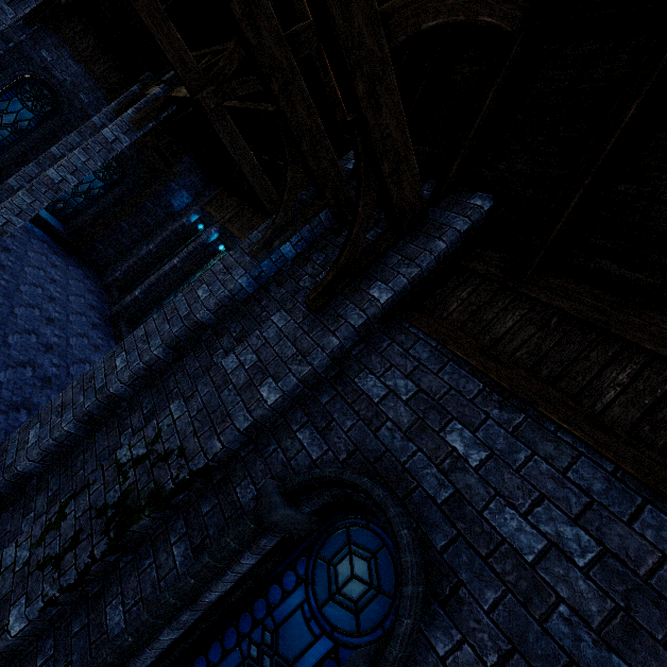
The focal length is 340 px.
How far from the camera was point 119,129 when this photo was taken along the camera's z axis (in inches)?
332

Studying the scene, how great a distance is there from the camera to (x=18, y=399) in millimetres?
6853

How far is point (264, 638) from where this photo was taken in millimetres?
2790

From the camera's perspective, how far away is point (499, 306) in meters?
3.12

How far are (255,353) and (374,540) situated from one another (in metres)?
2.12

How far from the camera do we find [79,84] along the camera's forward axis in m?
13.0

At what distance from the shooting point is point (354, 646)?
2.53m

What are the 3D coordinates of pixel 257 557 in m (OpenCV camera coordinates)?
(-0.63, 1.86, 2.82)

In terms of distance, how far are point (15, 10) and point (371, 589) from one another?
50.3 ft

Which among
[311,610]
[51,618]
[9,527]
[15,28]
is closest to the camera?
[311,610]

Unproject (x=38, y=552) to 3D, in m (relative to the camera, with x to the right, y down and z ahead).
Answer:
(-2.92, 2.17, 3.36)

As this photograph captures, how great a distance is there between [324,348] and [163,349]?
8.45ft

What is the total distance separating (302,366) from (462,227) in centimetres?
219

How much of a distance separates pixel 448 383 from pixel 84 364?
1063cm

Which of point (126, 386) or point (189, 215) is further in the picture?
point (189, 215)

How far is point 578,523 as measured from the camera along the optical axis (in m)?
2.07

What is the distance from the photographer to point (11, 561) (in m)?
3.45

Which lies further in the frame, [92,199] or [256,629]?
[92,199]

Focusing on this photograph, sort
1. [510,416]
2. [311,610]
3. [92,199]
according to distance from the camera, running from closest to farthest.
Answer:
[510,416]
[311,610]
[92,199]

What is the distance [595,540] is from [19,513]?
6.03 metres

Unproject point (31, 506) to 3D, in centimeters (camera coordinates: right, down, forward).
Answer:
(-380, 216, 425)

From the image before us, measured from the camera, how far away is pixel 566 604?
1.90 metres

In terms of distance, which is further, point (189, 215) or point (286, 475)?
point (189, 215)
